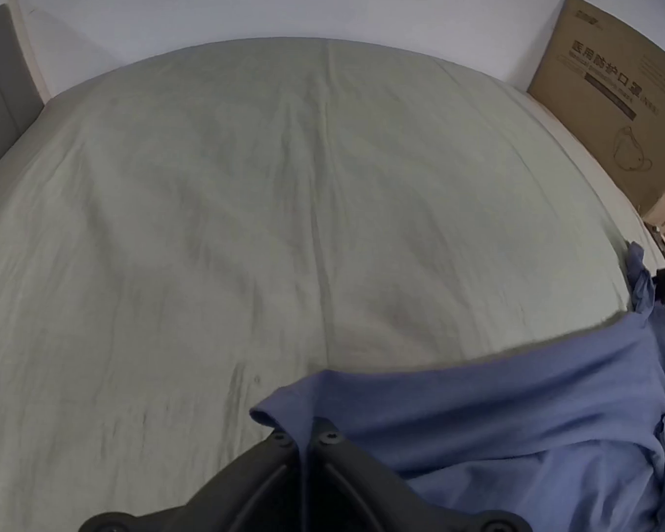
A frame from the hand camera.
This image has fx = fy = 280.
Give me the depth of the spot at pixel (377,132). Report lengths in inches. 10.6 in
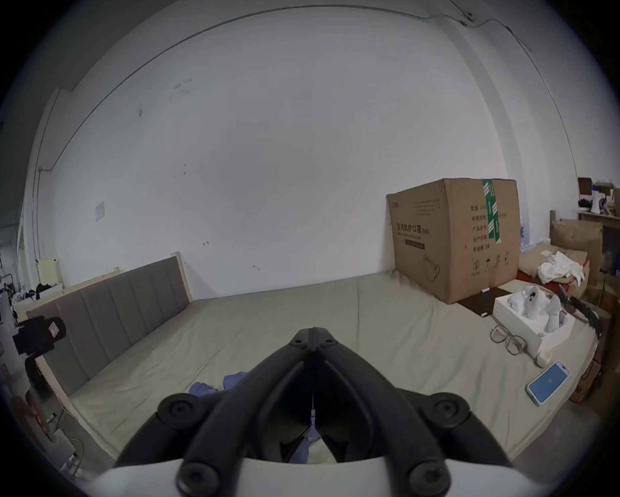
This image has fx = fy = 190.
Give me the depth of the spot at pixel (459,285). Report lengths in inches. 24.3 in
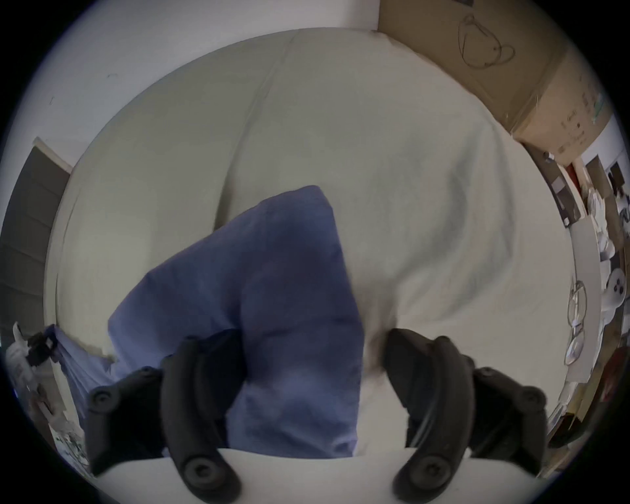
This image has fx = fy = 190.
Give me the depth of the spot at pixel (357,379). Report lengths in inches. 3.5 in
